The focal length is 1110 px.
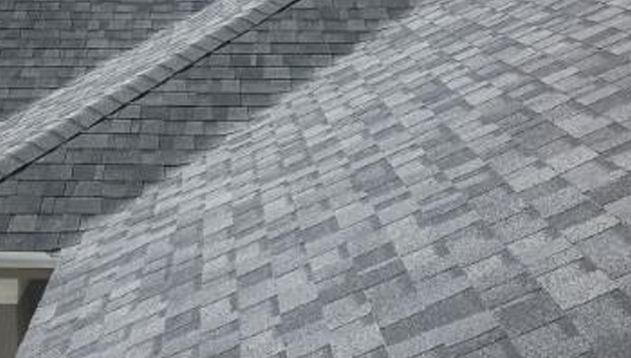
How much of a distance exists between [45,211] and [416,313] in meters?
4.36

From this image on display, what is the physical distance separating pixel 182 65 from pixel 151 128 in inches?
43.7

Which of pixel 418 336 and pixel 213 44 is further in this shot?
pixel 213 44

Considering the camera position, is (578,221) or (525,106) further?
(525,106)

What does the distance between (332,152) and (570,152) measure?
2.21 meters

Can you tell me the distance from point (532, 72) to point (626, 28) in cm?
64

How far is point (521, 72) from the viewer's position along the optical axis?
7.33 metres

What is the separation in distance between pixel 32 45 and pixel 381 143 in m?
6.31

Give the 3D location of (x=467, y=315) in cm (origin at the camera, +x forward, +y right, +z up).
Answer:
(445, 59, -53)

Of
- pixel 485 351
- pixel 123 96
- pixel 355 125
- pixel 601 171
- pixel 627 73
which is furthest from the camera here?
pixel 123 96

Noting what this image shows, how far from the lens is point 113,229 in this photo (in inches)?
314

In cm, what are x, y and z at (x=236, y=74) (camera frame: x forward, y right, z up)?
(995, -71, 95)

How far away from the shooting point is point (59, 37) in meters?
12.5

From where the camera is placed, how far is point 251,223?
266 inches

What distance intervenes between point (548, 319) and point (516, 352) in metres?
0.21

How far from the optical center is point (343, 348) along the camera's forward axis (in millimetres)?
4639

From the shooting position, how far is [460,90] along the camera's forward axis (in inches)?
298

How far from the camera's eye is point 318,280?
216 inches

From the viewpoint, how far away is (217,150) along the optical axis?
29.2 ft

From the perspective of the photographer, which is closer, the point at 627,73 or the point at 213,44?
the point at 627,73

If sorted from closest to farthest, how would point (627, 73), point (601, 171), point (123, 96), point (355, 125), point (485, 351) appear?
point (485, 351), point (601, 171), point (627, 73), point (355, 125), point (123, 96)

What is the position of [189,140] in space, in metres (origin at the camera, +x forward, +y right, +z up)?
(9.11, -1.04, 0.32)

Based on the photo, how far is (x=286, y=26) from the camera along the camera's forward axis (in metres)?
10.7
